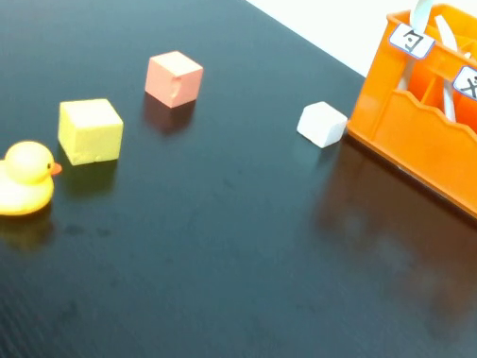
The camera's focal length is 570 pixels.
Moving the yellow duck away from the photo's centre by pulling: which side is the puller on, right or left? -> left
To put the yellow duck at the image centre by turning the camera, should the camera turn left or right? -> left
